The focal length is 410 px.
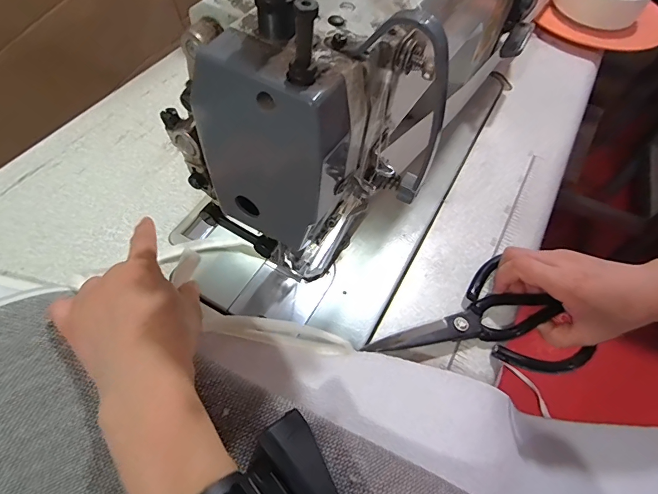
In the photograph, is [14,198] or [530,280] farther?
[14,198]

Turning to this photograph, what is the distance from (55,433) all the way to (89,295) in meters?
0.09

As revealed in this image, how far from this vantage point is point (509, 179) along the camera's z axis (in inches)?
18.20

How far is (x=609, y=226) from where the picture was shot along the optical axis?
112.4cm

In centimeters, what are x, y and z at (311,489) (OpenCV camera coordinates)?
(-0.9, 13.4, 22.7)

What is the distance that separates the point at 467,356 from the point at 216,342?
0.20m

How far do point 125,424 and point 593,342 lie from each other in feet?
1.15

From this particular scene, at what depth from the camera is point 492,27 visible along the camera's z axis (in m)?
0.45

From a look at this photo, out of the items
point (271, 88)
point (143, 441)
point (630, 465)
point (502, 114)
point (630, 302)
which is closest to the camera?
point (271, 88)

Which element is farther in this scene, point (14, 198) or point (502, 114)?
point (502, 114)

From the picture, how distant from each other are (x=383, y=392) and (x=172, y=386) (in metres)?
0.15

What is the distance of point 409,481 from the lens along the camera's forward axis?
25.6 cm

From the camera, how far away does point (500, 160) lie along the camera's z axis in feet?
1.57

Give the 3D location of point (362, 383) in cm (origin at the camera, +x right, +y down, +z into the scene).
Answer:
(2.6, 10.3, 30.7)

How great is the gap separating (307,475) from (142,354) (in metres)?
0.12

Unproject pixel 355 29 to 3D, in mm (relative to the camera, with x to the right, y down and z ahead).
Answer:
(13, -109, 205)

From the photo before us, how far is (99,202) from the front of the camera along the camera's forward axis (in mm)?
402

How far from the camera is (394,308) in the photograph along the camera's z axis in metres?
0.36

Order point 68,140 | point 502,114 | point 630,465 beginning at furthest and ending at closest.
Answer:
point 502,114 > point 68,140 > point 630,465

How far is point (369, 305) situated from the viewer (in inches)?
14.25

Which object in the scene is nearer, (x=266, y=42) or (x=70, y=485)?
(x=266, y=42)

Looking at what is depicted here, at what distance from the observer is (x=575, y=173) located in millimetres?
1140

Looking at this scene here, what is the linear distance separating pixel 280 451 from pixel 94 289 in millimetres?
163
